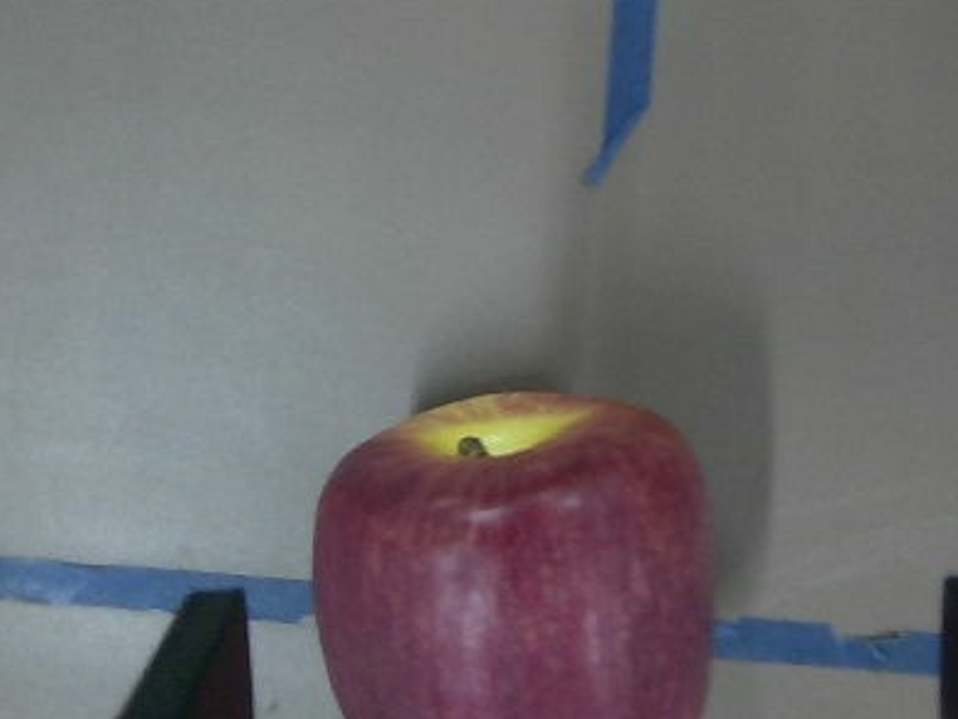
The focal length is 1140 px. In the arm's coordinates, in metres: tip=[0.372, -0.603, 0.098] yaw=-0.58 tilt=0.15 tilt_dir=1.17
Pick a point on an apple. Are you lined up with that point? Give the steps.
Apple: at (511, 541)
Where the gripper would land: (579, 541)
Gap right in the image: about -0.011 m
Gap up in the image: about 0.001 m
Image right, in the arm's axes = (cos(yaw), sin(yaw)) = (cos(-0.58), sin(-0.58)) = (0.836, -0.548)
Image up, in the arm's axes = (-sin(yaw), cos(yaw)) = (0.548, 0.836)
Move = gap right * image right + gap up * image up = -0.011 * (0.836, -0.548) + 0.001 * (0.548, 0.836) = (-0.009, 0.007) m
Goal = tip + move = (0.372, -0.603) + (-0.009, 0.007) = (0.363, -0.596) m
Distance to move = sqrt((-0.009)^2 + 0.007^2) = 0.011 m
Lined up (within 0.02 m)? 0.011 < 0.02, so yes
